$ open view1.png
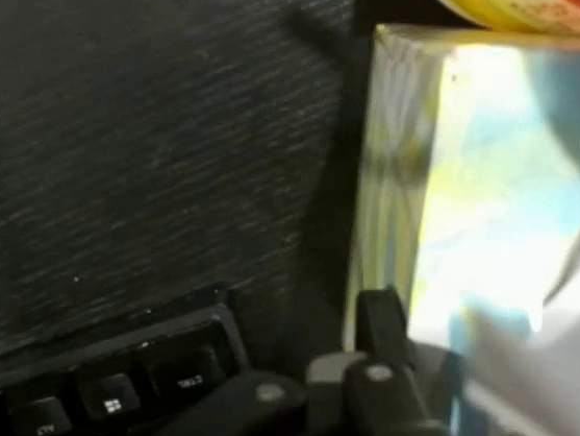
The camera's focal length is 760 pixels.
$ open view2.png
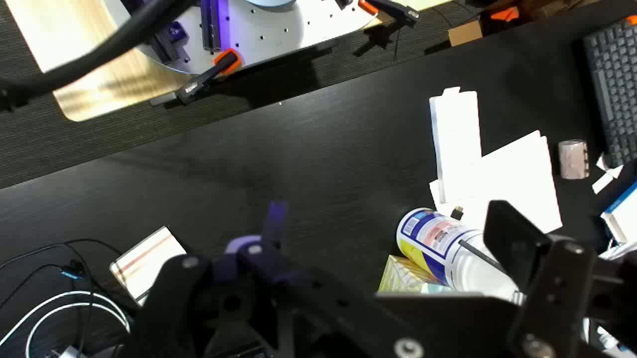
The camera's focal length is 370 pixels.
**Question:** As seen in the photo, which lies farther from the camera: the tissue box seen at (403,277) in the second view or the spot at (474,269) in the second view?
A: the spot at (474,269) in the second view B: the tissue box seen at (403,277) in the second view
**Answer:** B

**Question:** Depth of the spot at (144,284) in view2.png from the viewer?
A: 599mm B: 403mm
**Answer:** A

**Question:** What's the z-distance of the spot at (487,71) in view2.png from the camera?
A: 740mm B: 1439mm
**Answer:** A

